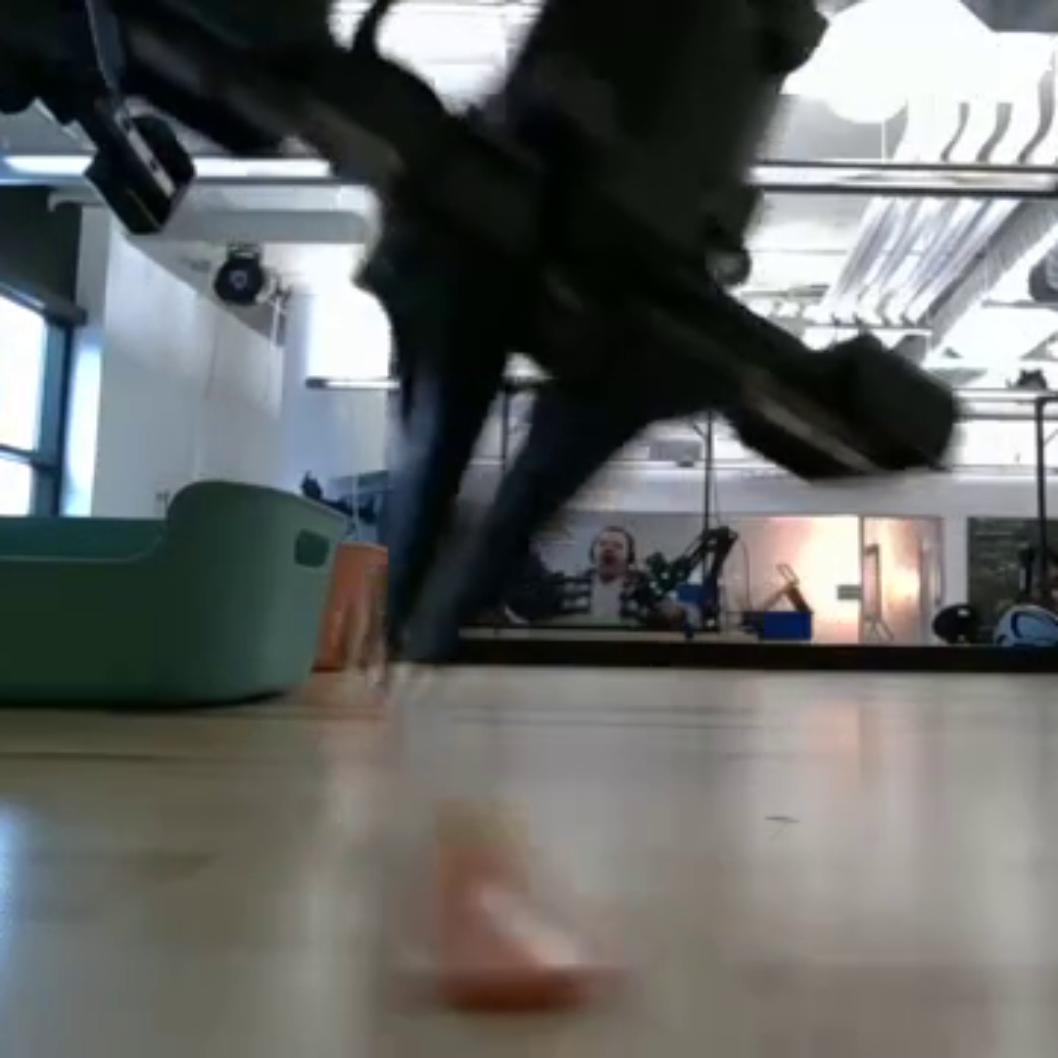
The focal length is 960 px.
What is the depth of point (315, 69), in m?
0.172
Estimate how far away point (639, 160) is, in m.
0.174
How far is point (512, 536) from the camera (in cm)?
17.7
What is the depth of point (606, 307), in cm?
20.2
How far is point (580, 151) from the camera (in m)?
0.179
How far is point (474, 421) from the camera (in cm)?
16.9
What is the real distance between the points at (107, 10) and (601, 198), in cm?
8.8
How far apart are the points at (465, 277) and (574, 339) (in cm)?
10.5
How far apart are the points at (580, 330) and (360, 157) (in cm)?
8.8
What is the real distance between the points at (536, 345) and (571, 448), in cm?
10.2
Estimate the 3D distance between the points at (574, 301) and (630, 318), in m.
0.061
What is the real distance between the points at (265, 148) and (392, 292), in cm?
3.8
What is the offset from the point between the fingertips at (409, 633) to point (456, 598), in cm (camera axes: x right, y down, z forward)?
1.0, -0.7, -0.4
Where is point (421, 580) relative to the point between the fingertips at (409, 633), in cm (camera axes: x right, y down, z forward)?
0.4, -1.0, -0.8
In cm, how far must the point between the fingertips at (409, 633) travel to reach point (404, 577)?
1.4
